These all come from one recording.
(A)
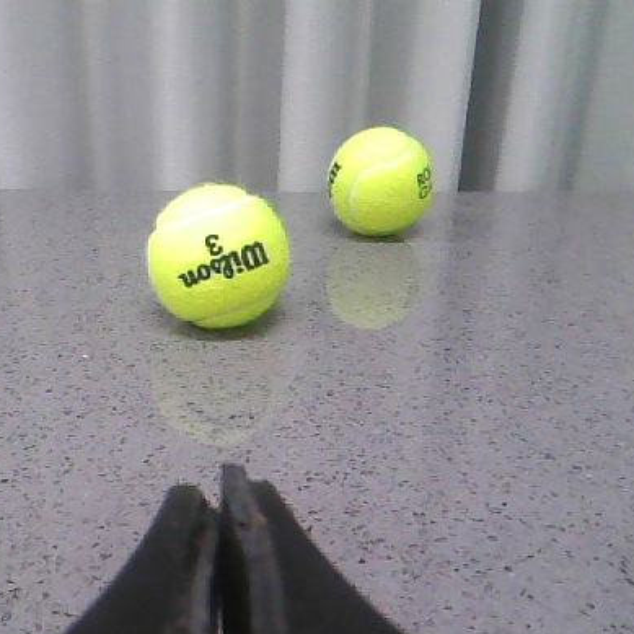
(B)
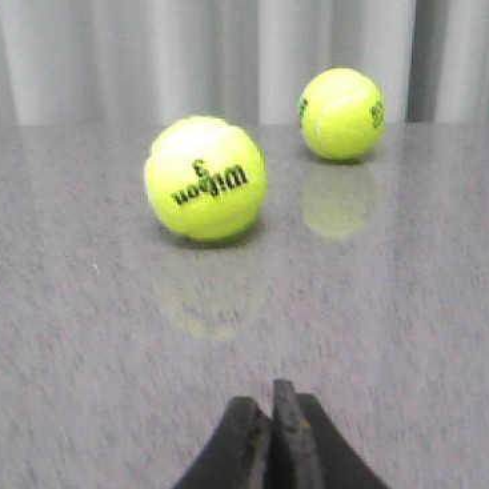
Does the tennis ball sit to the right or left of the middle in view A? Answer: left
